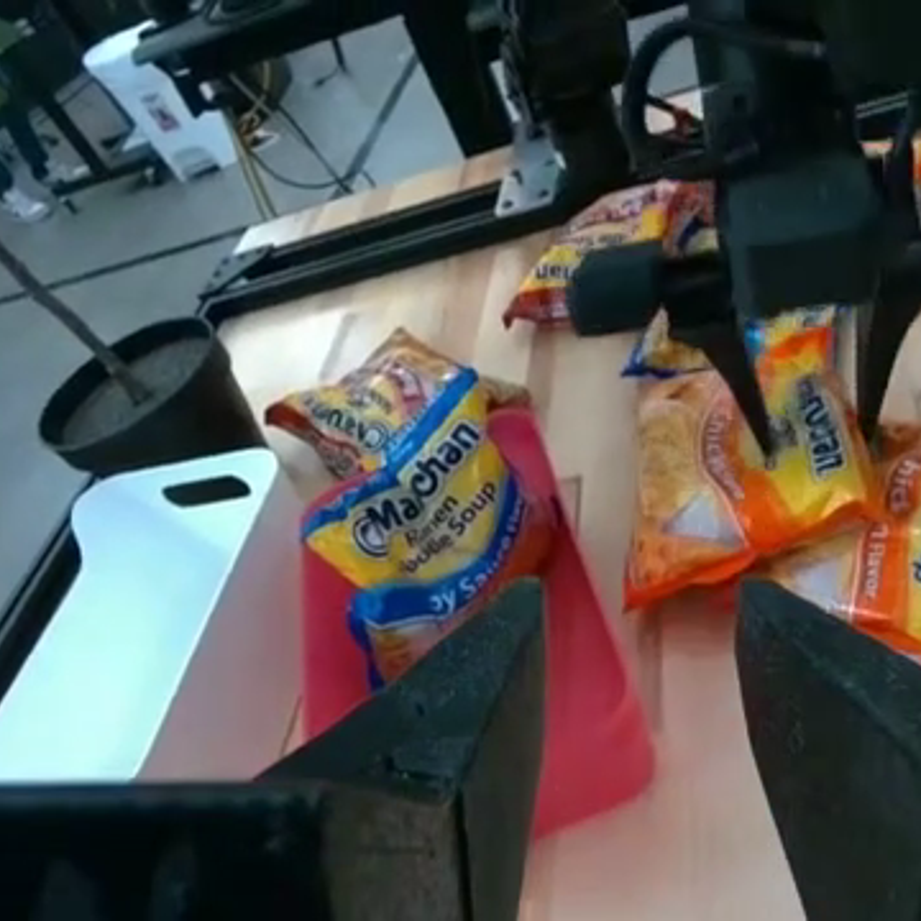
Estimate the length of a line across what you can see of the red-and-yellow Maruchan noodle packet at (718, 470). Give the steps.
Actual size ≈ 10.1 cm
Opposite edges: (641, 497), (856, 424)
Size in pixels = √((856 - 641)² + (497 - 424)²) = 227 px
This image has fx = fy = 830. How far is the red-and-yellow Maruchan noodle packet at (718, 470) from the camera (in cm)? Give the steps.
Distance = focal length × actual size / size in pixels = 830 × 10.1 / 227 = 36.9 cm
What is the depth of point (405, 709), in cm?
6.9
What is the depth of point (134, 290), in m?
3.497
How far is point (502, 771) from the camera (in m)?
0.074
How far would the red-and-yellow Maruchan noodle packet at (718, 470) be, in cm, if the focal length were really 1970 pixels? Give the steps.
Distance = focal length × actual size / size in pixels = 1970 × 10.1 / 227 = 87.7 cm
